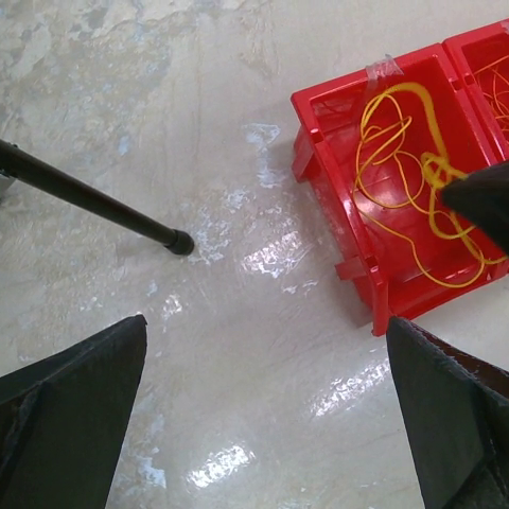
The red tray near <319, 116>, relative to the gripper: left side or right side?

Right for the red tray near <319, 116>.

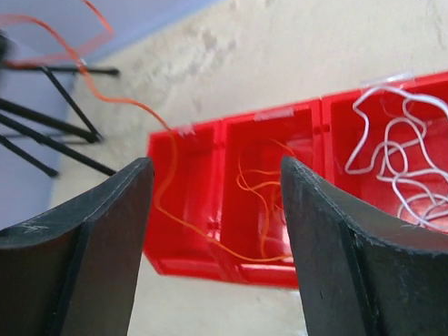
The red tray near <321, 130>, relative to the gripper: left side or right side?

Right for the red tray near <321, 130>.

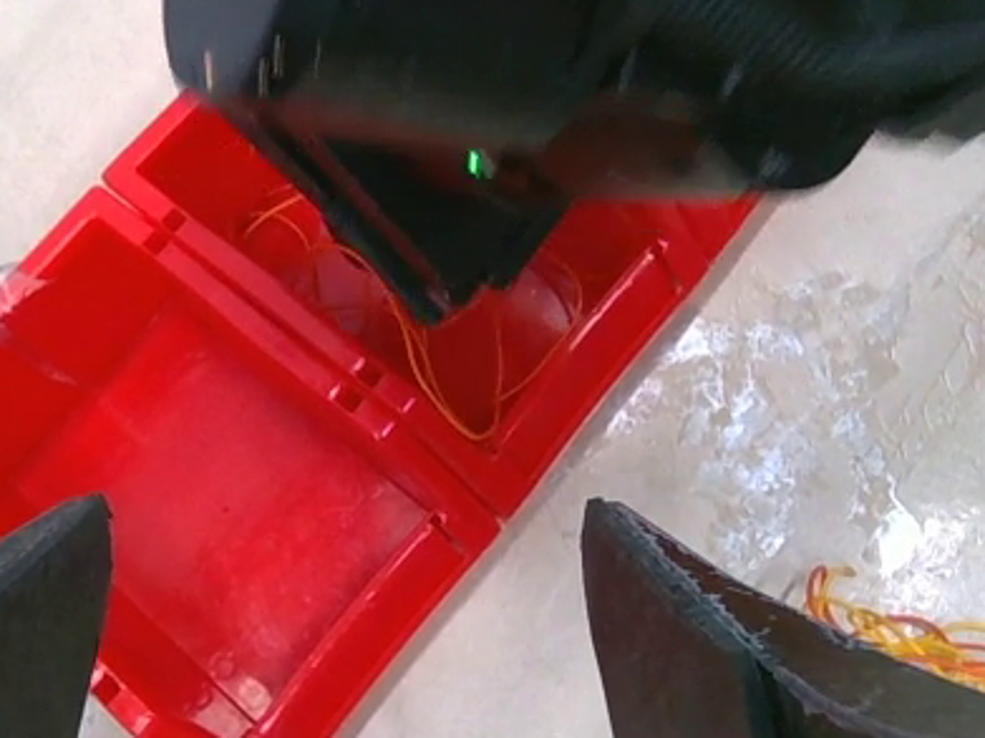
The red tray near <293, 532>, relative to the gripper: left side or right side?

Left for the red tray near <293, 532>.

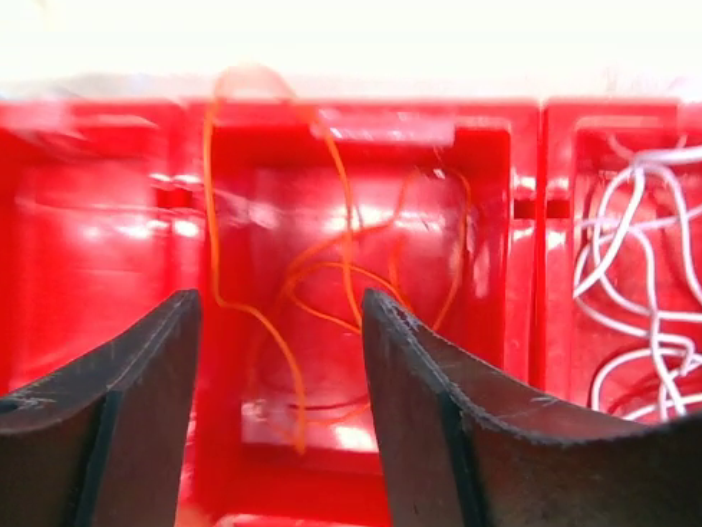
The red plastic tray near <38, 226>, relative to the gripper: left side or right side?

Left for the red plastic tray near <38, 226>.

